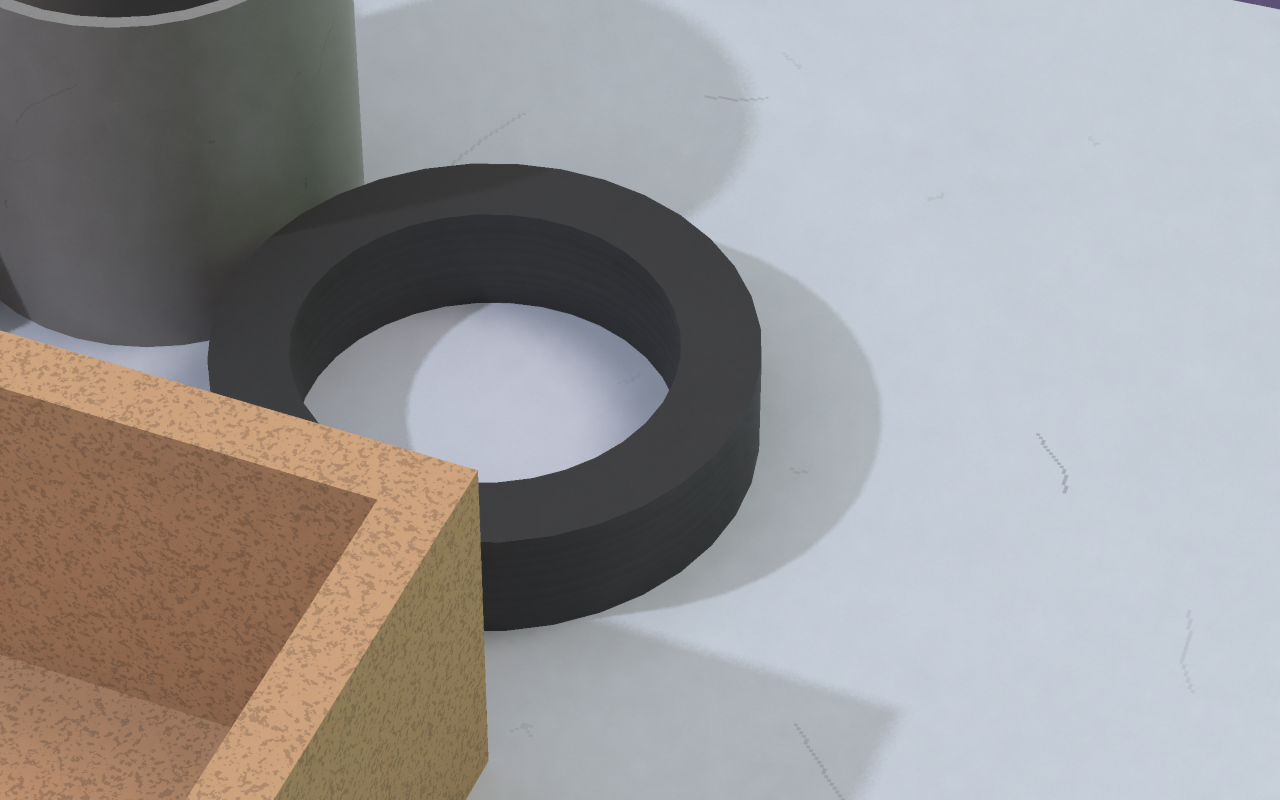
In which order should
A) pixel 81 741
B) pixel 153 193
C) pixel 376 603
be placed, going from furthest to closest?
pixel 153 193
pixel 81 741
pixel 376 603

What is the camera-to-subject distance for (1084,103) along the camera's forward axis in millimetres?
913

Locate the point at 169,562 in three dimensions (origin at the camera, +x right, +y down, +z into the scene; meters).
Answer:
(-0.084, 0.029, 0.755)

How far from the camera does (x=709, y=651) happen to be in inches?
31.40

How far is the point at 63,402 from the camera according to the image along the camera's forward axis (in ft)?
2.421

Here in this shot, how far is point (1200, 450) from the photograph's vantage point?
0.836m

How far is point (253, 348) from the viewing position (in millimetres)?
822

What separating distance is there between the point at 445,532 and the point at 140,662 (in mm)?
87

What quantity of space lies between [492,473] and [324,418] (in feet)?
0.122

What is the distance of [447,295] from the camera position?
0.864 m

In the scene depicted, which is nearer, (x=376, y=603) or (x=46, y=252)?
(x=376, y=603)

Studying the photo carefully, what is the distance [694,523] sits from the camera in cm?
80.8

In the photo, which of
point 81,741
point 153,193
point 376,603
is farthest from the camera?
point 153,193

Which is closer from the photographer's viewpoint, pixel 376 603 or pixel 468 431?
pixel 376 603

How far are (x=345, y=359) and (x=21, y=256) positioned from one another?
0.068 meters

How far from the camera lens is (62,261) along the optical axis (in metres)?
0.846

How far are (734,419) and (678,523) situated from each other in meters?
0.023

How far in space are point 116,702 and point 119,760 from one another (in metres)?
0.014

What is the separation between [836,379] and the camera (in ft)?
2.792

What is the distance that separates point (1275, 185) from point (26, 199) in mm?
261

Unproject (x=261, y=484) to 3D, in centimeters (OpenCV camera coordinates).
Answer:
(-6.5, 1.5, 73.0)

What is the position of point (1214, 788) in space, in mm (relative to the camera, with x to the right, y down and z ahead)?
(105, 71, 773)
